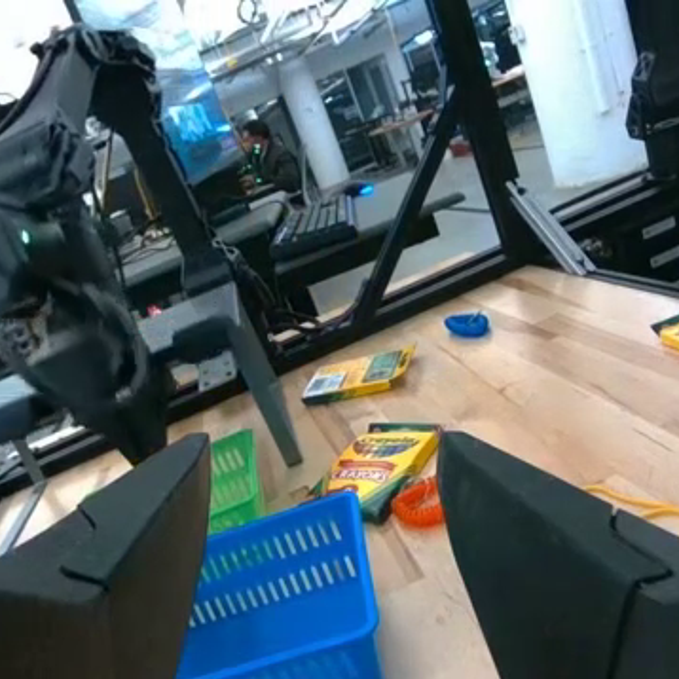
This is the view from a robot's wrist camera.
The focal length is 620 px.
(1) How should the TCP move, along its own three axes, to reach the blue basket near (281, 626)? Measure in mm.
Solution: 6mm to the left; 216mm down; 180mm forward
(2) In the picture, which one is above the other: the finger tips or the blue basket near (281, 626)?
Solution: the finger tips
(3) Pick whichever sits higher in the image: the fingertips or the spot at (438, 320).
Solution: the spot at (438, 320)
